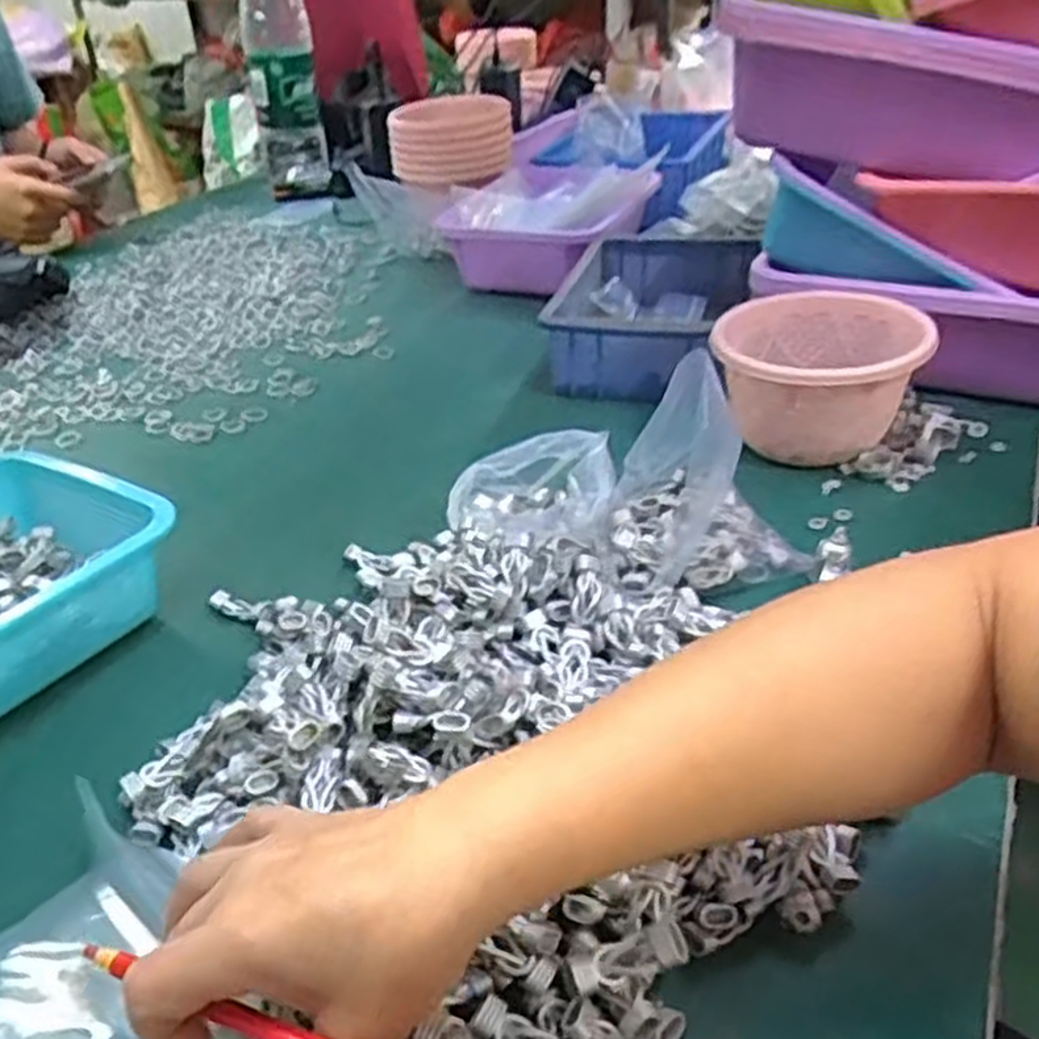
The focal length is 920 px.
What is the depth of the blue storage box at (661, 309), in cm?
84.9
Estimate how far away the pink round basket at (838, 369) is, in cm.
68.4
